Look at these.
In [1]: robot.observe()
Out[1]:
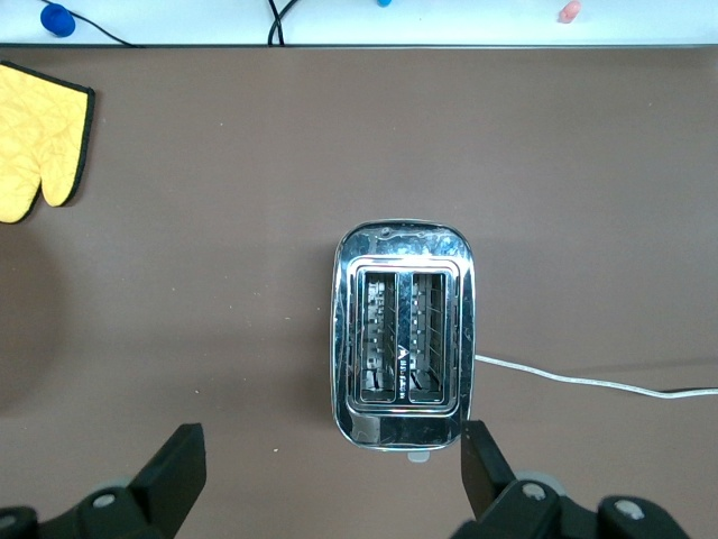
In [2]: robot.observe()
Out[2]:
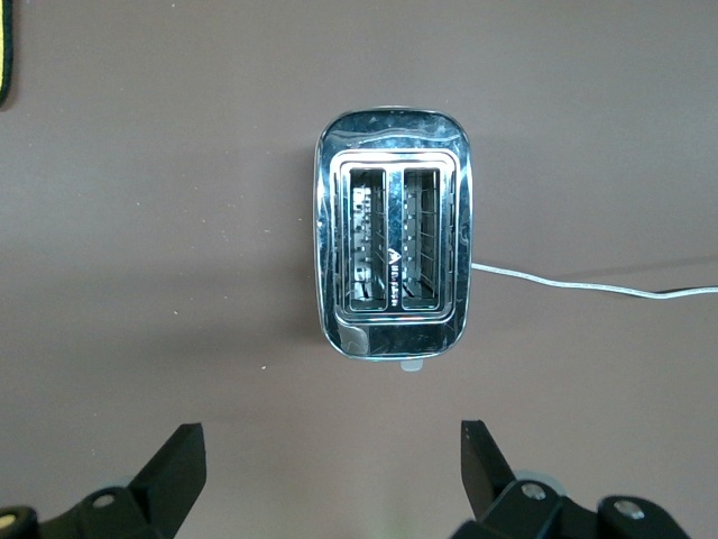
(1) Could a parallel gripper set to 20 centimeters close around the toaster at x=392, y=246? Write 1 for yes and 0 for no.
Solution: 1
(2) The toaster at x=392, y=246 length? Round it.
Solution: Around 25 centimeters.
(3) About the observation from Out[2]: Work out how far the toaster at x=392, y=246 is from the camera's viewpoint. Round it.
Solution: Around 43 centimeters.
